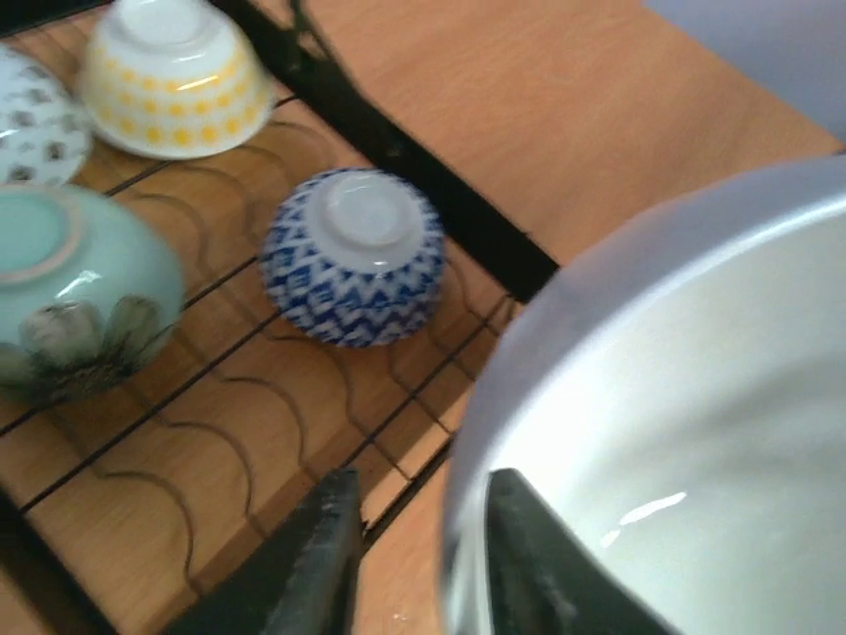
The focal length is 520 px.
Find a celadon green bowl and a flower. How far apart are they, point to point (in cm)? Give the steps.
Celadon green bowl: at (93, 290), depth ≈ 23.5 cm
Flower: at (72, 357), depth ≈ 23.7 cm
Gap in the image plane ≈ 3.3 cm
Depth gap = 23.7 - 23.5 = 0.2 cm
Straight-line distance = √(gap in the image plane² + depth gap²) = √(3.3² + 0.2²) = 3.3 cm
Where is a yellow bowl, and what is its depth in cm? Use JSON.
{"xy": [175, 85], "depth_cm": 30.6}
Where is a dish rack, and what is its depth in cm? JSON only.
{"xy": [278, 446], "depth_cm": 29.0}
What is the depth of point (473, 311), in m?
0.358
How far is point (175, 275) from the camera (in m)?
0.286
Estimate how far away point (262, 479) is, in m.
0.281
